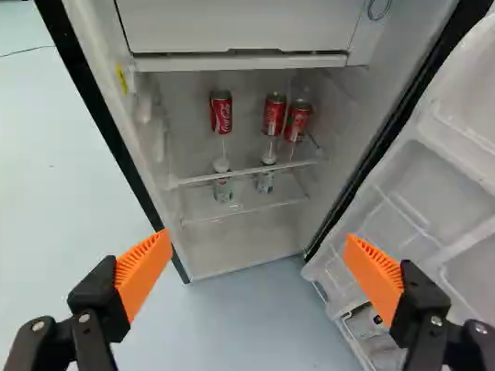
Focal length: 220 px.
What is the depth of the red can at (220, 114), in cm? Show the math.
Actual size ≈ 10.8 cm
Edge pixels: (220, 90), (220, 134)
Apparent size = 134 − 90 = 44 px
Distance from the camera = focal length × actual size / apparent size = 220 × 10.8 / 44 = 54.0 cm
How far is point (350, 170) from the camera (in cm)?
50.3
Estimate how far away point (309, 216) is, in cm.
73.9
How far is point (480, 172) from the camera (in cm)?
24.8
